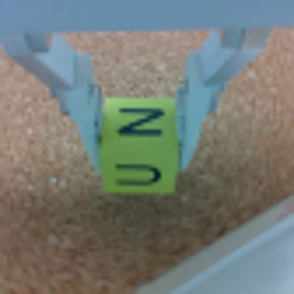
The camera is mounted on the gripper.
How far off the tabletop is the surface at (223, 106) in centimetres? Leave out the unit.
0.0

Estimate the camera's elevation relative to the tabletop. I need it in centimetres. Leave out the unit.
18.8

